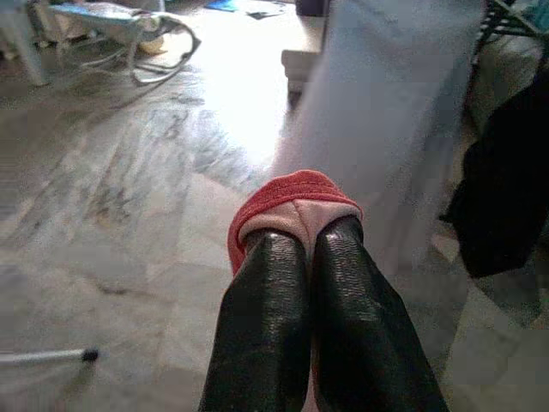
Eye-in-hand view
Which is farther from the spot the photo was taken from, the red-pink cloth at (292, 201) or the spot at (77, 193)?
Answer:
spot at (77, 193)
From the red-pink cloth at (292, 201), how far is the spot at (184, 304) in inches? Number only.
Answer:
31.8
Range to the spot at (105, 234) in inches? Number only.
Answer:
37.2
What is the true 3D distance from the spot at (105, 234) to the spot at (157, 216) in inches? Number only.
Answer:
5.7
